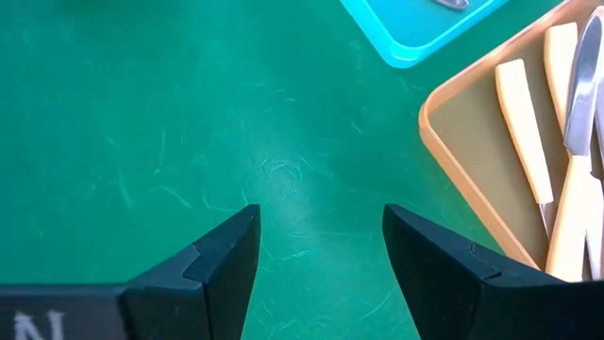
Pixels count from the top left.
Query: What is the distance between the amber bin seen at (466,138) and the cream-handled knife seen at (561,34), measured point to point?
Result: Looks like 10.0 centimeters.
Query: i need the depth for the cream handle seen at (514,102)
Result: I'd estimate 23.6 centimeters.
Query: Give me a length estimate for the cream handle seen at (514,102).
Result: I'd guess 11.1 centimeters.
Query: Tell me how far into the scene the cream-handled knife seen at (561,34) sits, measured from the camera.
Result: 23.1 centimeters or so.
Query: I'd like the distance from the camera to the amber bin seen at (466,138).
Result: The camera is 25.0 centimeters from the amber bin seen at (466,138).
